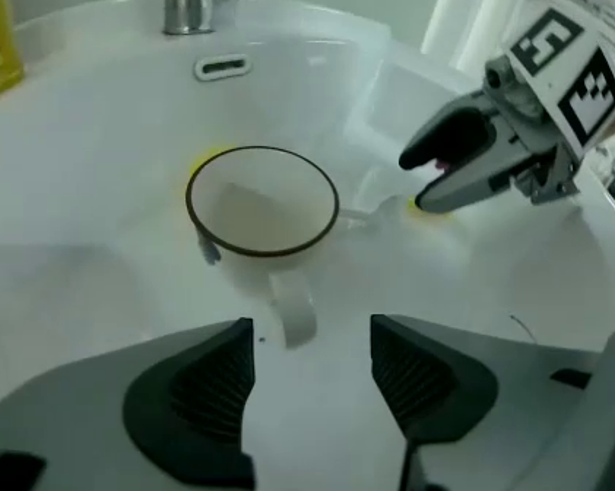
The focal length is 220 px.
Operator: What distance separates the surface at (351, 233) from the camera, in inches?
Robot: 8.9 in
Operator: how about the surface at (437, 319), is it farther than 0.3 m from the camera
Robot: No
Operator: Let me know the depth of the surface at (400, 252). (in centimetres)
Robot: 22.7 cm
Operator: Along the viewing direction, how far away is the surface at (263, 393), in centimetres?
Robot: 13.5 cm
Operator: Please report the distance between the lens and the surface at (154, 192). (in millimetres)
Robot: 159 mm
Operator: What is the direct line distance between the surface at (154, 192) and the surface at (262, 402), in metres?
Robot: 0.178 m
